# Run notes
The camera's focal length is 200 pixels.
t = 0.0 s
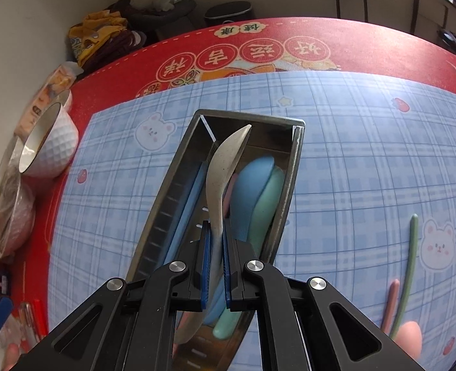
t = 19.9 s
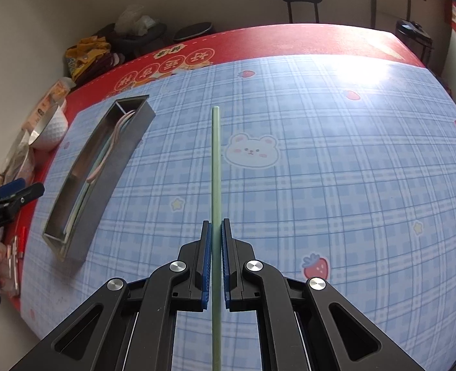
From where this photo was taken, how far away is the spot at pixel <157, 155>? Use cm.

~27.0 centimeters

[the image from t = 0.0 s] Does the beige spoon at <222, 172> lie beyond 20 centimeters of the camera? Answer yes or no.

no

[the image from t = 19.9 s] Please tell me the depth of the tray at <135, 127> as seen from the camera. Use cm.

~27.4 centimeters

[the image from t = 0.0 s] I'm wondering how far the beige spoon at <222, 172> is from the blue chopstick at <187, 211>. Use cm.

~7.8 centimeters

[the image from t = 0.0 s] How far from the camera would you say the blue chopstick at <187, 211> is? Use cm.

~17.5 centimeters

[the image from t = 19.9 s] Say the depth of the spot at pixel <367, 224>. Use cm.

~16.4 centimeters

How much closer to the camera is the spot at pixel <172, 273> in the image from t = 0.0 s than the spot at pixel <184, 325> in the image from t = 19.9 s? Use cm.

8.9 centimeters

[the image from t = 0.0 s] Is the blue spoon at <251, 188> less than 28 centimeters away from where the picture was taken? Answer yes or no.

yes

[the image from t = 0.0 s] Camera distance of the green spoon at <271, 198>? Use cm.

~14.2 centimeters

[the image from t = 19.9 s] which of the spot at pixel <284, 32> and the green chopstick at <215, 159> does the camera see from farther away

the spot at pixel <284, 32>

